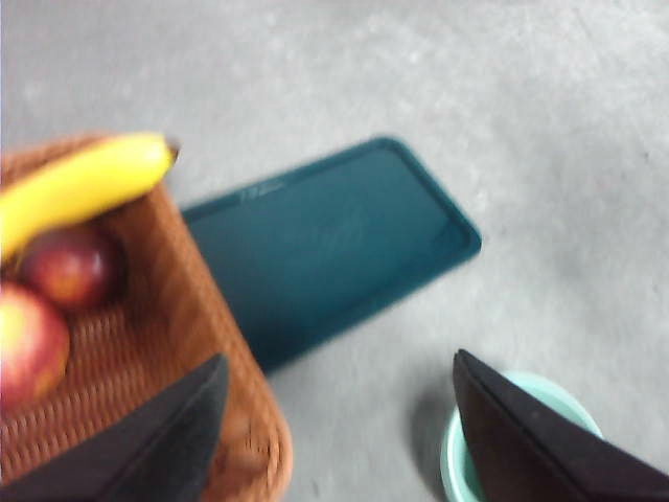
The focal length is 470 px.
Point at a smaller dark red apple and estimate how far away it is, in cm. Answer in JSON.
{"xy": [75, 266], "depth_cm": 30.3}
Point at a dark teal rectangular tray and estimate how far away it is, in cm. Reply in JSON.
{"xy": [319, 245], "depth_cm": 42.7}
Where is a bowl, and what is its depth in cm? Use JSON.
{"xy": [458, 475], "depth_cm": 35.2}
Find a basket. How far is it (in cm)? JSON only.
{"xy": [144, 340], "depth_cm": 34.8}
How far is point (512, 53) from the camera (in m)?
0.64
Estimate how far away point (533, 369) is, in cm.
41.1
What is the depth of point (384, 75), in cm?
56.4
